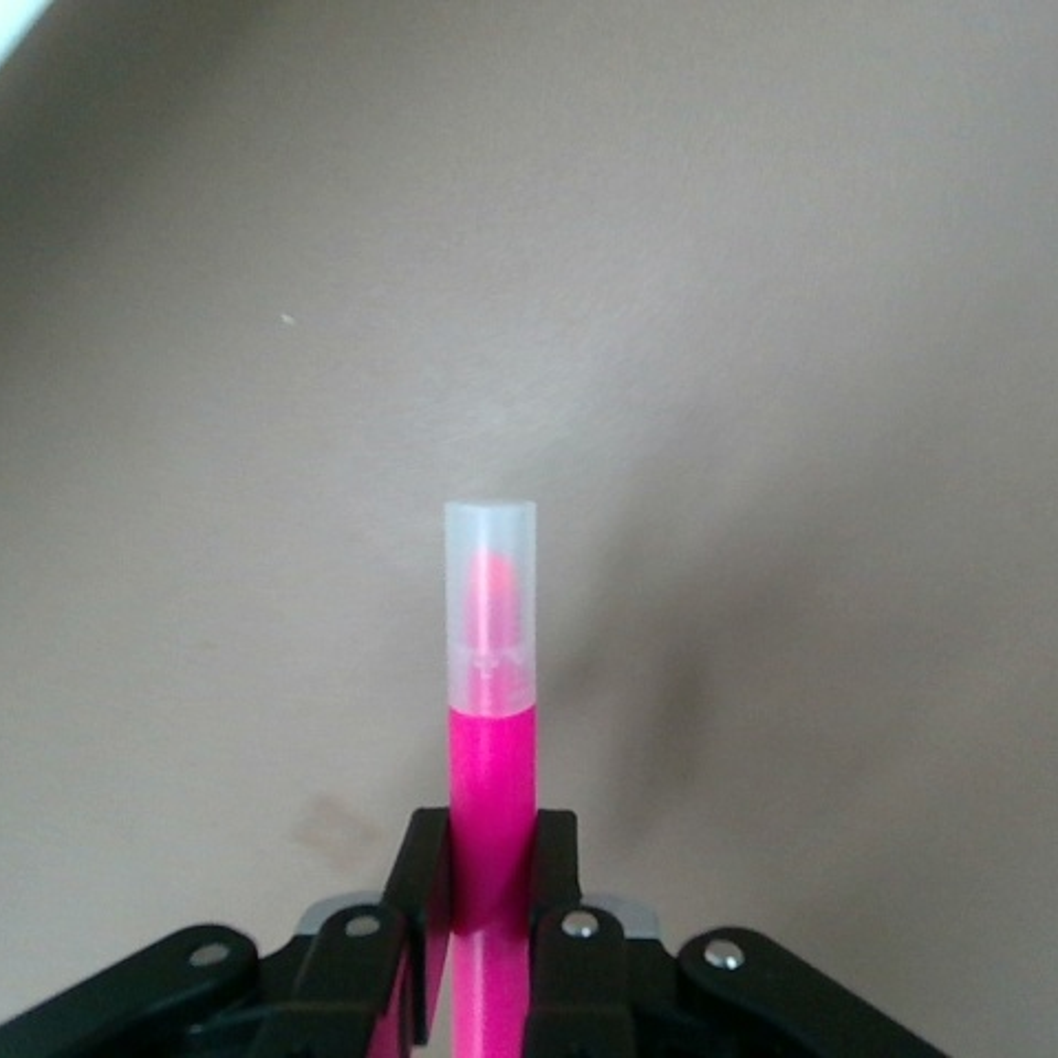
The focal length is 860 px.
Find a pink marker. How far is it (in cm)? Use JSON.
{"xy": [486, 534], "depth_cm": 15.5}
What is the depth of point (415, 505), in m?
0.310
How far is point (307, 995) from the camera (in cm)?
9.8
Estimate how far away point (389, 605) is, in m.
0.312
